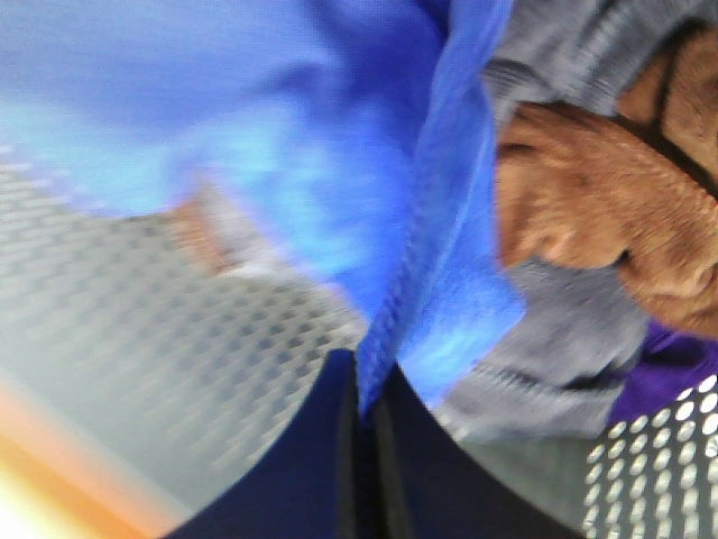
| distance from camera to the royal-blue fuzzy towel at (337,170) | 7.7 inches |
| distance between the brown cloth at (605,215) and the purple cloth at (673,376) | 3.5 inches |
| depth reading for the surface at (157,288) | 9.4 inches |
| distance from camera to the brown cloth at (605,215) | 7.3 inches |
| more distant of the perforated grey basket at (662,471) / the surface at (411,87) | the perforated grey basket at (662,471) |
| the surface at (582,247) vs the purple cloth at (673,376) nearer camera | the surface at (582,247) |
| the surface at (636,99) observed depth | 7.1 inches |
